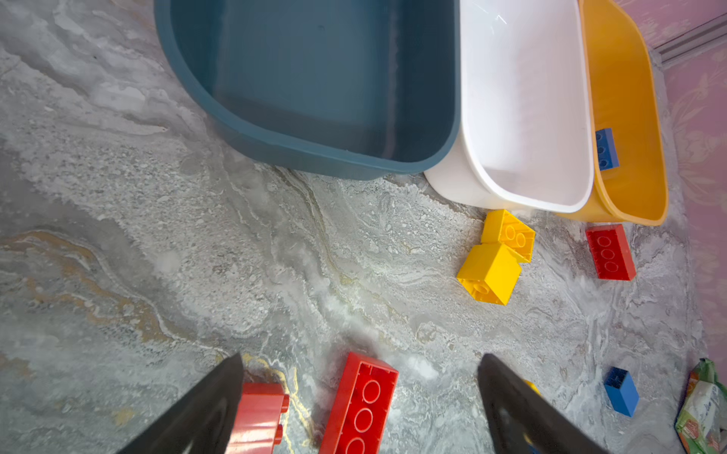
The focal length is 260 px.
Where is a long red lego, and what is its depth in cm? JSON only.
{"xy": [362, 405], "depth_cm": 16.9}
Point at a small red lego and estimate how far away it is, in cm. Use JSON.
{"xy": [259, 416], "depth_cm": 14.6}
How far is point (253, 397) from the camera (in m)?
0.146
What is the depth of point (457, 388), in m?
0.224
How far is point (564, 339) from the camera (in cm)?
29.5
